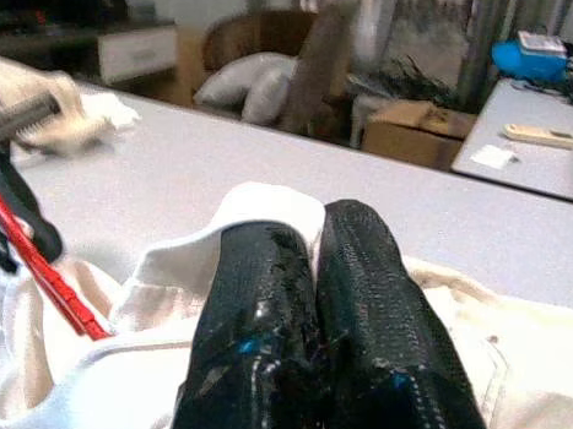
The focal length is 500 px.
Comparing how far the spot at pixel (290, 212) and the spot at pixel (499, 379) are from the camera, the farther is the spot at pixel (499, 379).
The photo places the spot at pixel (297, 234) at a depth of 3.1 inches.
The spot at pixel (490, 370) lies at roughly 13.0 inches from the camera.
